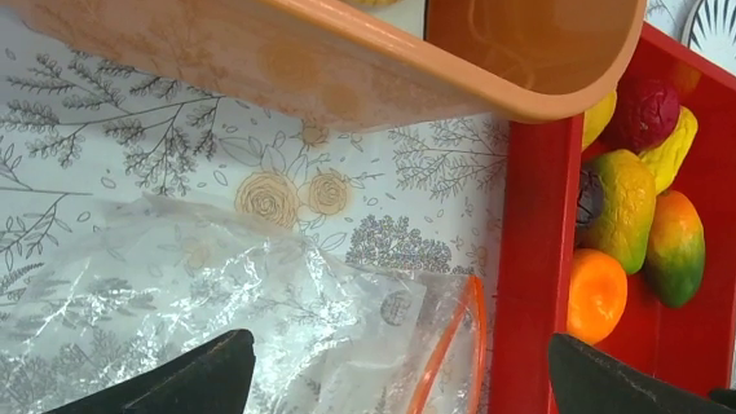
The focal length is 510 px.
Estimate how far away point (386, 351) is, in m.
0.361
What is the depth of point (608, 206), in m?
0.414
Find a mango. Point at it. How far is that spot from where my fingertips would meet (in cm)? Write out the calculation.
Where the fingertips would meet: pixel (399, 345), depth ≈ 14.9 cm
Mango: pixel (674, 267), depth ≈ 48.9 cm
Ahead = object depth - fingertip depth = 48.9 - 14.9 = 34.0 cm
Right of the fingertips ≈ 26.4 cm
Down from the fingertips ≈ -3.4 cm
Total distance = √(ahead² + right² + down²) = √(34.0² + 26.4² + (-3.4)²) = 43.2 cm
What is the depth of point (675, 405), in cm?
9.0
